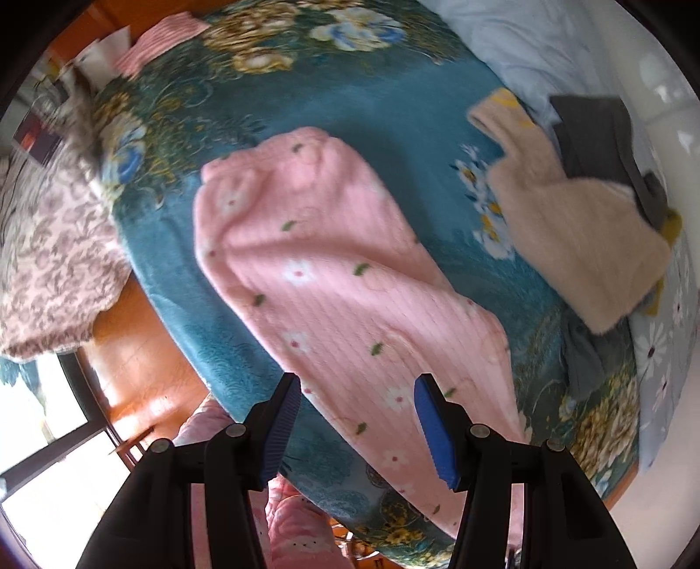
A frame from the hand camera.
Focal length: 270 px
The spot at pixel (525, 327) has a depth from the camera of 0.378 m.
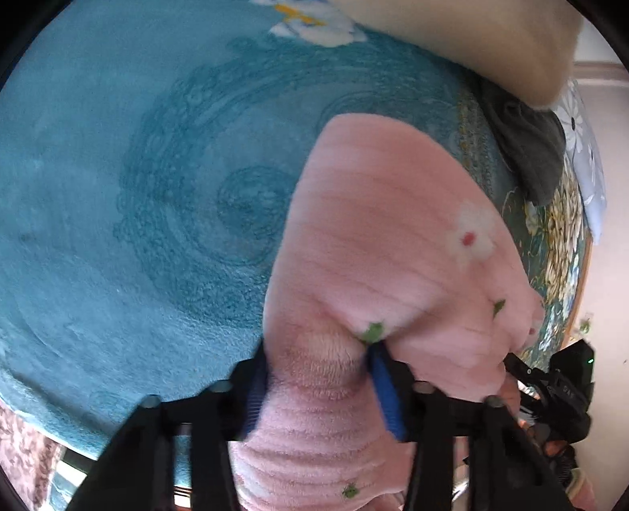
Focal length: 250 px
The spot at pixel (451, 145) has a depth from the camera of 0.186 m.
